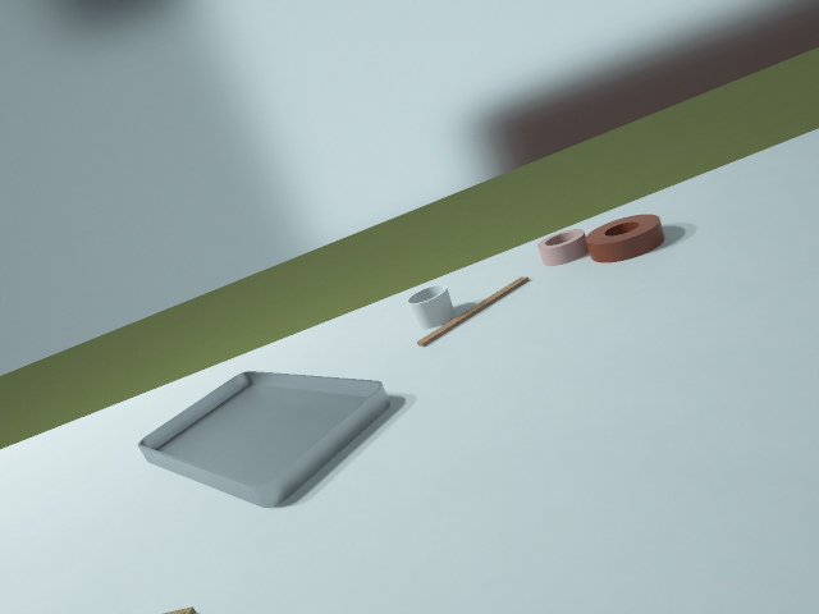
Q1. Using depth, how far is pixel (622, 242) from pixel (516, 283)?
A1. approximately 10.5 cm

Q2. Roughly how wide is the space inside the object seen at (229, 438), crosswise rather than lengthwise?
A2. approximately 12.0 cm

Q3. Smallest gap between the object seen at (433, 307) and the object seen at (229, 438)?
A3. approximately 11.0 cm

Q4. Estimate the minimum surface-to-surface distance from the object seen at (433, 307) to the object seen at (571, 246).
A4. approximately 10.6 cm

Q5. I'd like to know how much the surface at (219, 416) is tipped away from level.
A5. approximately 0°

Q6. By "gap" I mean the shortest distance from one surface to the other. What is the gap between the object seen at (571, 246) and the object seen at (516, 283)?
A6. approximately 3.2 cm

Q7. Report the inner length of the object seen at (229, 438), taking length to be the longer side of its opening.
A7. approximately 22.1 cm

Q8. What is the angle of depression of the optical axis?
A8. approximately 18°

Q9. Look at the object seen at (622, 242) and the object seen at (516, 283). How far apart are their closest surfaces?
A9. approximately 6.2 cm

